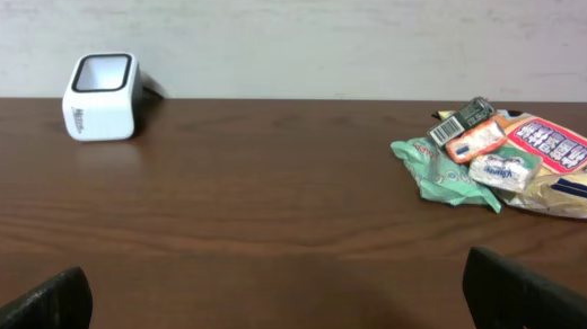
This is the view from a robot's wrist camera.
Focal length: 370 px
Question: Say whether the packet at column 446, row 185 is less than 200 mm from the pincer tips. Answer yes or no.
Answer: No

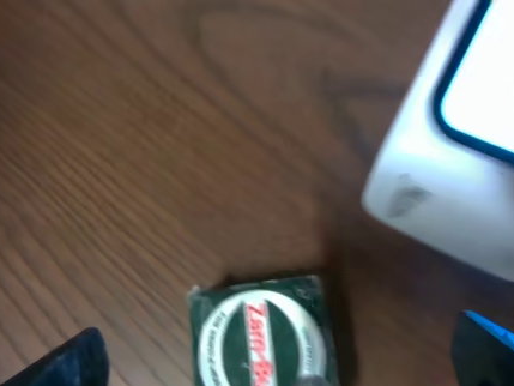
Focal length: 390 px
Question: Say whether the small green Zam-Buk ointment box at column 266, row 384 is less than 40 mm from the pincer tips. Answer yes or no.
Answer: No

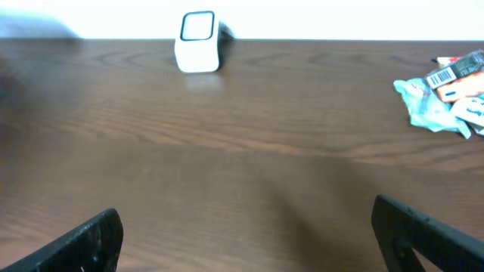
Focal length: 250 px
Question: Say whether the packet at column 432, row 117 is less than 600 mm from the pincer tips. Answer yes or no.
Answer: Yes

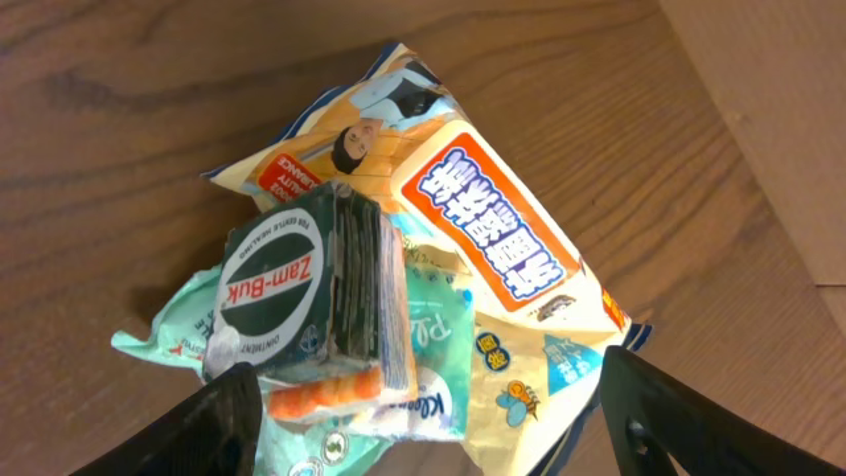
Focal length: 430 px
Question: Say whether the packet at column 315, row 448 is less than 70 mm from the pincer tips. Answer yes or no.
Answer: No

